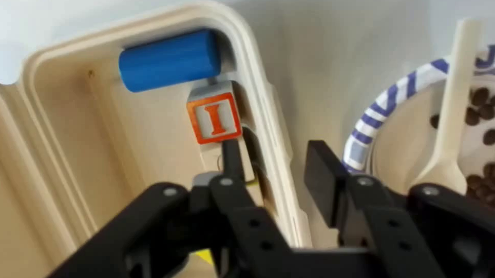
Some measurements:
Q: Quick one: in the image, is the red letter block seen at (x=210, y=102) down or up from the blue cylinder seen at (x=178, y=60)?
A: down
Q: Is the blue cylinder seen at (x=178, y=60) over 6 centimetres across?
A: no
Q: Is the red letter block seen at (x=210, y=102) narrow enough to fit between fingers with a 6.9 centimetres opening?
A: yes
